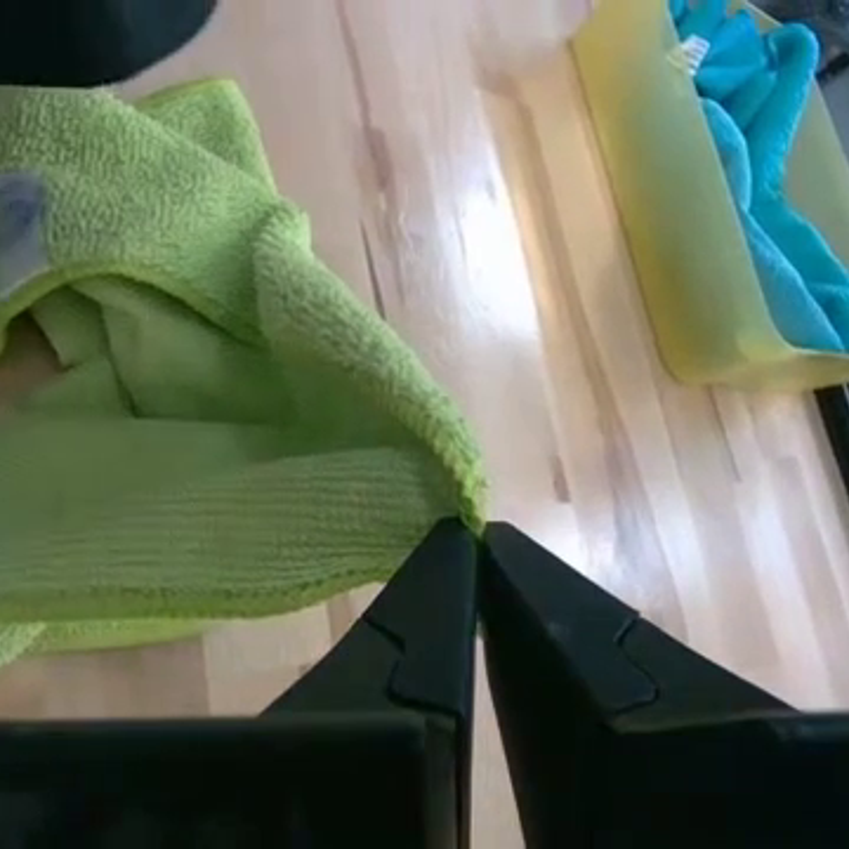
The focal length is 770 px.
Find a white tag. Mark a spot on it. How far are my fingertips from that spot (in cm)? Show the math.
Where the fingertips would meet: at (494, 550), depth ≈ 10.9 cm
White tag: at (8, 196), depth ≈ 17.8 cm
Forward = object depth − fingertip depth = 17.8 − 10.9 = 6.9 cm
Right of the fingertips ≈ -10.7 cm
Down from the fingertips ≈ -7.0 cm
Straight-line distance = √(forward² + right² + down²) = √(6.9² + (-10.7)² + (-7.0)²) = 14.5 cm
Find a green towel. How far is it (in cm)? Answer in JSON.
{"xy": [295, 505], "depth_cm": 12.4}
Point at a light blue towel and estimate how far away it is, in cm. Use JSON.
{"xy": [831, 317], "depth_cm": 44.0}
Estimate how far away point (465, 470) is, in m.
0.115
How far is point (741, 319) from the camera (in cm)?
39.1
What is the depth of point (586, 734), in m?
0.062
